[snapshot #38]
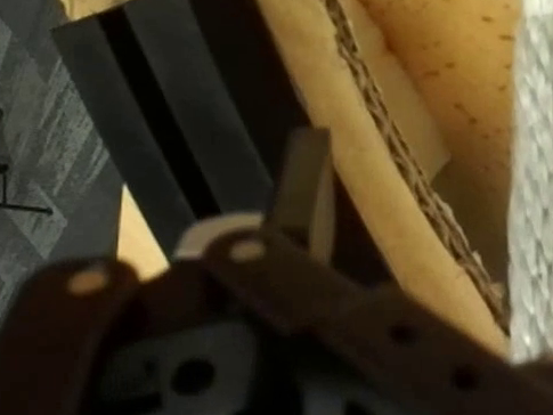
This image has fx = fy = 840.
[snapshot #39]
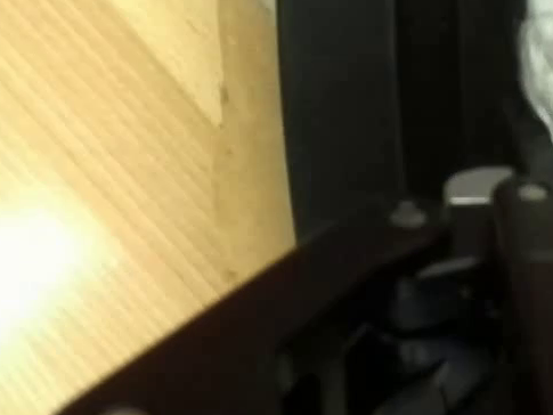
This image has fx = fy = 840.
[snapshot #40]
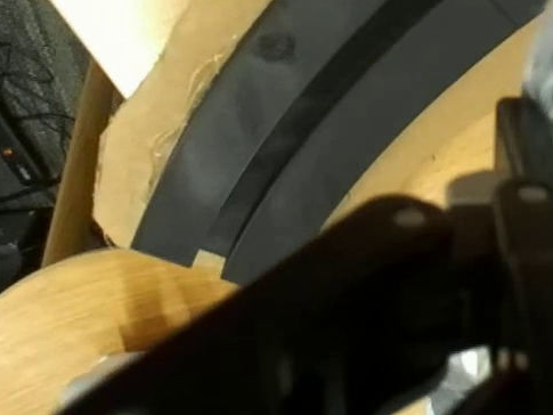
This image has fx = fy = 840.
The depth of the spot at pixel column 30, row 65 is 1.558 m.
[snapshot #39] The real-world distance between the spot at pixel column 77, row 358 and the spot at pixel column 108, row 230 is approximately 0.041 m.
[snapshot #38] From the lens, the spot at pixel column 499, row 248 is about 0.266 m away.
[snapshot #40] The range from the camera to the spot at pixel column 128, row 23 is 0.378 m.
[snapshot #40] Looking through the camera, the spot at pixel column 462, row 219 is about 0.126 m away.
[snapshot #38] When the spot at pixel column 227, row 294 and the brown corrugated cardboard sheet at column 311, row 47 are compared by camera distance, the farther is the brown corrugated cardboard sheet at column 311, row 47.
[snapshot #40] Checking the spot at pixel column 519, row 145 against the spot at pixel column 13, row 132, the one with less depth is the spot at pixel column 519, row 145.
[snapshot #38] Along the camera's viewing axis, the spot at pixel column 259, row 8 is 0.208 m out.
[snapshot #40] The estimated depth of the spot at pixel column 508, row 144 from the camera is 0.147 m.
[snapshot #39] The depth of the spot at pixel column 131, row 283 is 0.273 m.
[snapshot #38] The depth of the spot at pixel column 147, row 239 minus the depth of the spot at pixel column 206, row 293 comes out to 0.294 m.
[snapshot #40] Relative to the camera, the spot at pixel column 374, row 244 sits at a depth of 0.112 m.
